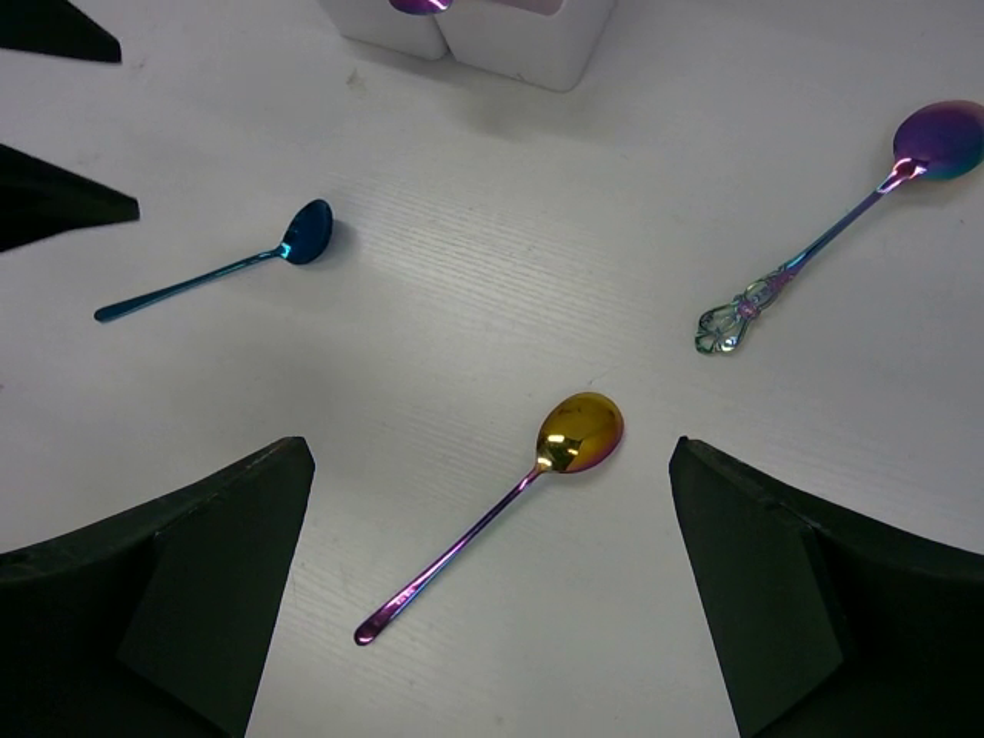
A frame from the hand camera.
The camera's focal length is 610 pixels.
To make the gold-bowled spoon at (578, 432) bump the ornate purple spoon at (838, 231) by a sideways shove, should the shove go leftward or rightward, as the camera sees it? Rightward.
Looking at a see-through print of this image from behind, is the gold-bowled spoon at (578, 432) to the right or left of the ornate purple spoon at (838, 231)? Right.
